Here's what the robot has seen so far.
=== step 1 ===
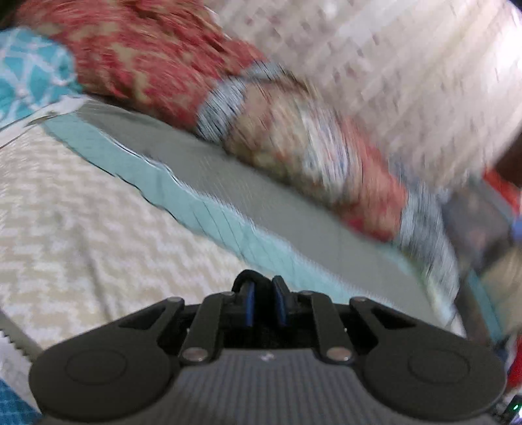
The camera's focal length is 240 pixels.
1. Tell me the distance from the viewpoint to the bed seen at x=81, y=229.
Approximately 21.6 cm
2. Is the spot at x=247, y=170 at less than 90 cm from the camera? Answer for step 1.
Yes
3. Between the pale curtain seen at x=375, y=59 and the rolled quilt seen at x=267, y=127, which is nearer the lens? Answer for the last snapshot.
The rolled quilt
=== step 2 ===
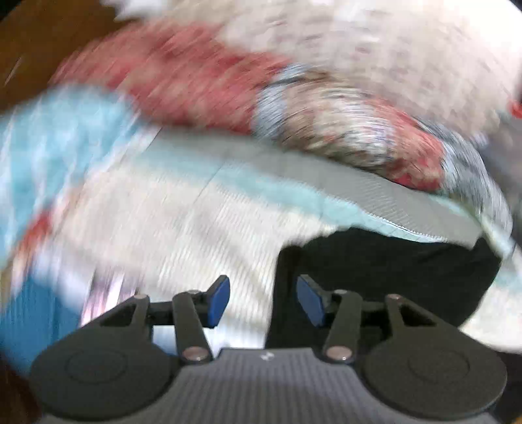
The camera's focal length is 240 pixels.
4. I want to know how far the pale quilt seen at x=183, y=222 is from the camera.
Approximately 35.2 cm
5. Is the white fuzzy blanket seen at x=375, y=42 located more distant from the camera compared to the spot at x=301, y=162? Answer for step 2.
Yes
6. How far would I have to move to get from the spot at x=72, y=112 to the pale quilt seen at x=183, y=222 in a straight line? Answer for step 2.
Approximately 41.7 cm
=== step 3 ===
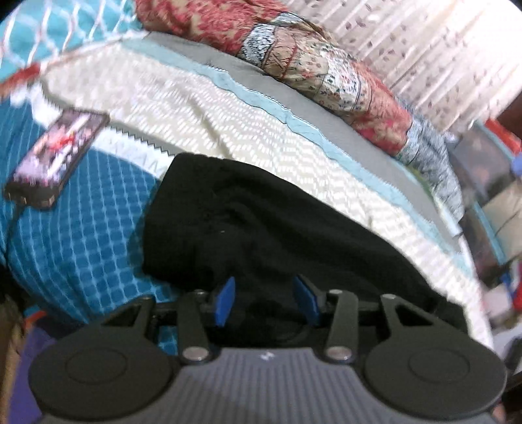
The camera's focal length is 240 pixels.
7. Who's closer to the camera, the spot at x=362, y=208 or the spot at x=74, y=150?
The spot at x=74, y=150
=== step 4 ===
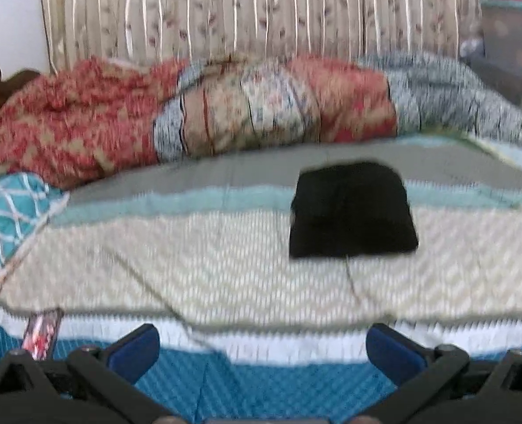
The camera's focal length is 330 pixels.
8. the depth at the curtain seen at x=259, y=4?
Approximately 119.6 cm
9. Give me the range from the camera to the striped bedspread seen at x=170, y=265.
Approximately 49.6 cm
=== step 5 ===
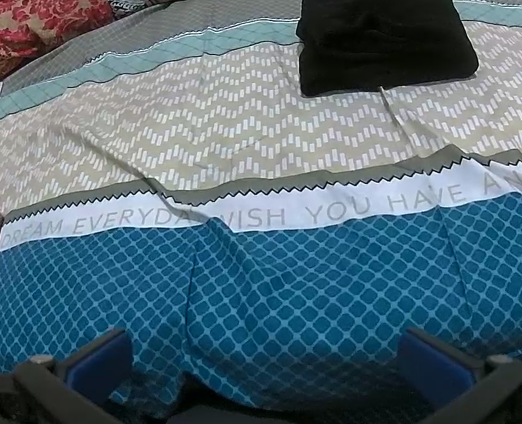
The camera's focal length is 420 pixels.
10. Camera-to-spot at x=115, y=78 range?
Approximately 58.0 cm
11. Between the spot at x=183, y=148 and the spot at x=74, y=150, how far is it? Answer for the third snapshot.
Approximately 12.2 cm
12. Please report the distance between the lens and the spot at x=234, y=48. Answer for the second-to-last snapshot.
Approximately 129.8 cm
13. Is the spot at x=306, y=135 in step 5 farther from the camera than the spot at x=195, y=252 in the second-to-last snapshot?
No
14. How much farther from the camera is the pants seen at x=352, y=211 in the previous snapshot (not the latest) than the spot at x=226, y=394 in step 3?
42.8 cm
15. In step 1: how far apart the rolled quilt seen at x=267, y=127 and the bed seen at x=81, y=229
Approximately 45.3 cm
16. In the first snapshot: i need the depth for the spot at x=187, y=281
Approximately 26.6 cm
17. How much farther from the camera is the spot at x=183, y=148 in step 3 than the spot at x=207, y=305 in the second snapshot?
15.1 cm
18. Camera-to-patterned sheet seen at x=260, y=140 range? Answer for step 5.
Approximately 41.2 cm
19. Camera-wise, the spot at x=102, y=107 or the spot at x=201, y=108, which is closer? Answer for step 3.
The spot at x=102, y=107
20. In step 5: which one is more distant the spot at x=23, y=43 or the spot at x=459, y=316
The spot at x=23, y=43
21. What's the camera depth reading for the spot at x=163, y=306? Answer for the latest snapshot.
Approximately 29.0 cm
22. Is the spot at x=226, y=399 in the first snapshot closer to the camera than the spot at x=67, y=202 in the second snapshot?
Yes
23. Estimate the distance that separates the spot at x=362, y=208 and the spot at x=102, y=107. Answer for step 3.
Approximately 43.9 cm
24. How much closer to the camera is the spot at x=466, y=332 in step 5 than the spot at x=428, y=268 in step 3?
19.2 cm
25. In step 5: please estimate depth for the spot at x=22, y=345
Approximately 30.0 cm
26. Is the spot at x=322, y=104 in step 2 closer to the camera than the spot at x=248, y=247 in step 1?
No
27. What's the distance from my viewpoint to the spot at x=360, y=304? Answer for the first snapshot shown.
Approximately 8.9 cm
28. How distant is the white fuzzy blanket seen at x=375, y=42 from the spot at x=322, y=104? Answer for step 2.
Approximately 70.4 cm
